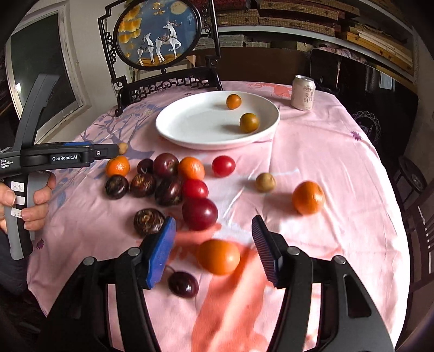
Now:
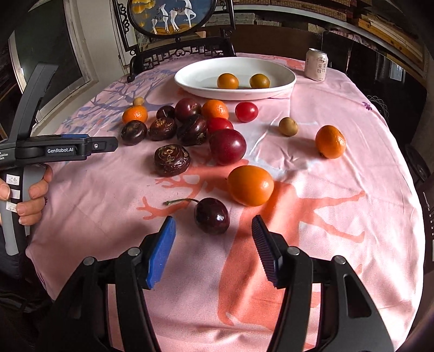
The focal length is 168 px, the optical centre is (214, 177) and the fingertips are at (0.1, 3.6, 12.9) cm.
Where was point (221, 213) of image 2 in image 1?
[189, 284]
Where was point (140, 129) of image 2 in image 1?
[122, 185]
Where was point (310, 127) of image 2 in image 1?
[290, 177]
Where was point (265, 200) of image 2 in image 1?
[230, 270]
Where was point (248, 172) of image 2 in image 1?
[215, 247]
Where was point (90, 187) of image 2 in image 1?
[81, 239]
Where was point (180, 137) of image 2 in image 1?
[157, 198]
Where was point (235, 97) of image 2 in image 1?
[214, 147]
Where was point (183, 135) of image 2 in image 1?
[160, 198]
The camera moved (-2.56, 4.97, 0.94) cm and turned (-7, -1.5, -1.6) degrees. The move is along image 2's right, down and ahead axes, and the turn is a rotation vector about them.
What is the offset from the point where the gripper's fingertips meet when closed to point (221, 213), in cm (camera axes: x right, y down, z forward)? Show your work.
In image 1: (189, 284)
Lens distortion: too large to triangulate
Depth by eye ≈ 12.0 cm
Right of the camera ≈ 0.4 cm
Down from the camera ≈ 2.7 cm
Offset = (right, down, depth) - fingertips = (0.4, 2.7, 12.0) - (0.1, 3.6, 12.9) = (0.3, -0.9, -0.9) cm
If I closed now, would that point be between the fingertips? maybe
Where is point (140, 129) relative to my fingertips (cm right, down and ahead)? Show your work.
In image 1: (122, 185)
Lens distortion: too large to triangulate
Depth by eye ≈ 21.5 cm
Right of the camera ≈ -10.6 cm
Down from the camera ≈ -6.8 cm
Offset = (right, down, depth) - fingertips = (-10.6, -6.8, 21.5) - (0.1, 3.6, 12.9) = (-10.7, -10.4, 8.6) cm
If I closed now, would that point be between the fingertips? no
